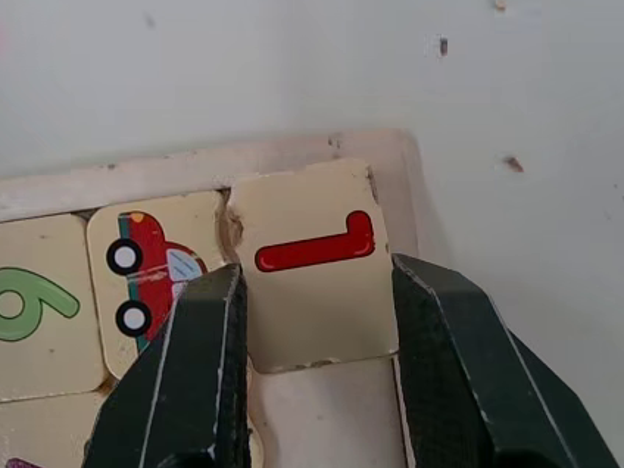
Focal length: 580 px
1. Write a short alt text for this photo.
A gripper's two dark jaws hold a cream tile with a red symbol at the corner of a tray of picture tiles.
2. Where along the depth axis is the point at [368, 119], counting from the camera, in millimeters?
115mm.
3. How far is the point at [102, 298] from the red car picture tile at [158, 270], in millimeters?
13mm.
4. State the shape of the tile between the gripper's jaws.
Roughly square, with worn corners
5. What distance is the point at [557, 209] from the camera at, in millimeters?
117mm.
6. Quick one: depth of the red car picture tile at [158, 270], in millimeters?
110mm.
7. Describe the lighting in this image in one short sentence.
The lighting is soft and fairly even, with no harsh shadows on the pale surface.
